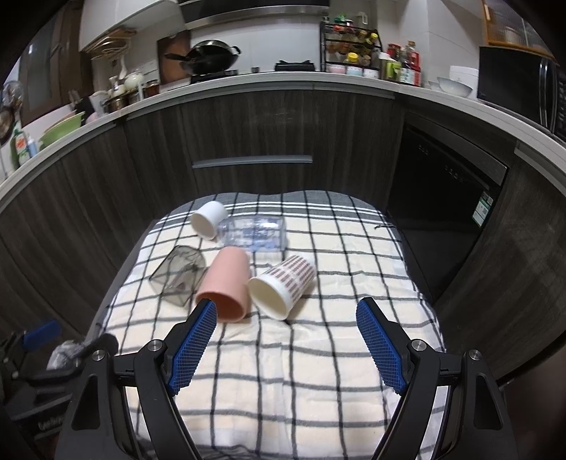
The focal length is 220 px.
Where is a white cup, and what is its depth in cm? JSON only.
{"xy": [205, 221], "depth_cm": 41.4}
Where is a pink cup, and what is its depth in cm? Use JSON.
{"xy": [225, 283], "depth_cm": 27.9}
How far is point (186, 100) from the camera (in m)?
0.743
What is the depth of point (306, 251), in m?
0.417
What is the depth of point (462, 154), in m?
0.418
